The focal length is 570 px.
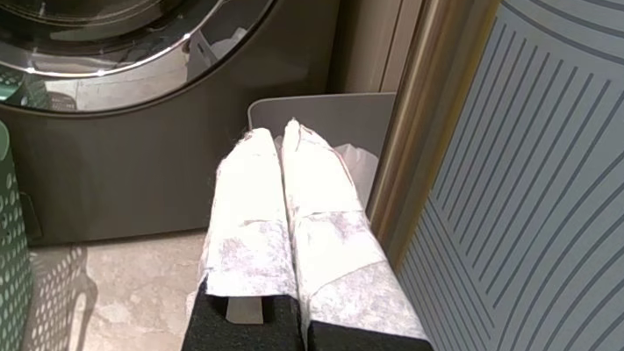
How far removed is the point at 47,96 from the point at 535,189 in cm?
59.1

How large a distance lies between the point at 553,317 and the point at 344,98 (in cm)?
48.2

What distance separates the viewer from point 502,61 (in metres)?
0.339

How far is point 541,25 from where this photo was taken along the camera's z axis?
1.017 feet

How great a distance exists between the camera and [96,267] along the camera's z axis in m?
0.900

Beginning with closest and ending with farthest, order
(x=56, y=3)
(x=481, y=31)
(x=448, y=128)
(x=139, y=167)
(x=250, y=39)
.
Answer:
(x=481, y=31) → (x=448, y=128) → (x=56, y=3) → (x=250, y=39) → (x=139, y=167)

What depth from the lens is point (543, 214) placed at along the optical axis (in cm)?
35.7

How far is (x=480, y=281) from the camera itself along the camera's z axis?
1.424ft

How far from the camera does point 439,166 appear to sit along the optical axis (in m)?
0.386

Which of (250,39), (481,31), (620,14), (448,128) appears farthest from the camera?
(250,39)

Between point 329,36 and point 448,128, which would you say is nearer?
point 448,128

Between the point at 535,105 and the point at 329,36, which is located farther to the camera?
the point at 329,36

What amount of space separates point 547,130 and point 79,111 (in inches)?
23.19

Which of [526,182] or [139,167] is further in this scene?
[139,167]

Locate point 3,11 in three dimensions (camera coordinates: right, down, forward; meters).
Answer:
(-0.358, -0.192, 0.617)

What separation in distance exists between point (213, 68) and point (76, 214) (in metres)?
0.343

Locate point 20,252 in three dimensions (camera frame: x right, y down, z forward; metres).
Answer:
(-0.393, 0.104, 0.724)

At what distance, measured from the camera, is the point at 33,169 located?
31.02 inches

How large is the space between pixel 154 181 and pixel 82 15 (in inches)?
11.52

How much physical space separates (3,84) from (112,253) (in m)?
0.358

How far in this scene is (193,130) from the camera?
81.1 cm

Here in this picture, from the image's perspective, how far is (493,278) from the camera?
0.420 metres

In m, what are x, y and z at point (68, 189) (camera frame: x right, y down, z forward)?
(-0.371, 0.021, 0.828)
